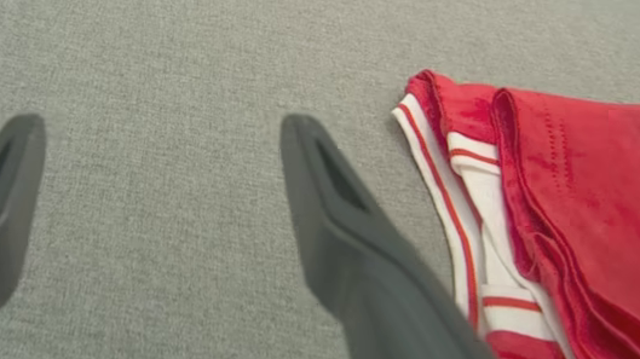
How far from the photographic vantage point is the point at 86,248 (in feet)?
0.65

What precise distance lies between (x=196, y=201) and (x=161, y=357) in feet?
0.20

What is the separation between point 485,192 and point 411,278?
0.640ft

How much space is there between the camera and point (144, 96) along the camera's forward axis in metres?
0.25

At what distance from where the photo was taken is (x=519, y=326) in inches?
9.26

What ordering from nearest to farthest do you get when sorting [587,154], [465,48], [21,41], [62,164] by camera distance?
[62,164] → [21,41] → [587,154] → [465,48]

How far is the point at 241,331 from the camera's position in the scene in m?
0.21

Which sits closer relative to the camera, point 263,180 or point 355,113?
point 263,180

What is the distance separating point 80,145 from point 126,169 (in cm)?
2.2

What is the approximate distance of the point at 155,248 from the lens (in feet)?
0.69

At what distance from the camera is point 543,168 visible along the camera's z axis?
0.27 meters

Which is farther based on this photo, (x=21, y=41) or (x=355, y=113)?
(x=355, y=113)

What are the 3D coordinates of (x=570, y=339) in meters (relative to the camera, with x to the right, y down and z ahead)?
(0.078, 0.051, 0.229)

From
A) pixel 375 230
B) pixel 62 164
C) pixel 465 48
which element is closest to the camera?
pixel 375 230

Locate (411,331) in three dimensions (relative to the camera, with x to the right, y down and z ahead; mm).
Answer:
(9, 17, 74)

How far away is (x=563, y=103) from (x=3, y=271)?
26.2cm

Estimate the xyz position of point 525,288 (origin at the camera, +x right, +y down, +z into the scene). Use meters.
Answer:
(0.070, 0.038, 0.246)

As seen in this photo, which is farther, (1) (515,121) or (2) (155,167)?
(1) (515,121)

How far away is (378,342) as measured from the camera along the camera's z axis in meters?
0.07

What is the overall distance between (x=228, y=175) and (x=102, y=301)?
7.4 cm

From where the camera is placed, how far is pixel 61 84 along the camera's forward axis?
0.777 ft

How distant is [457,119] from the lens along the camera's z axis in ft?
0.93

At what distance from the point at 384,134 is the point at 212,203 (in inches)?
3.77
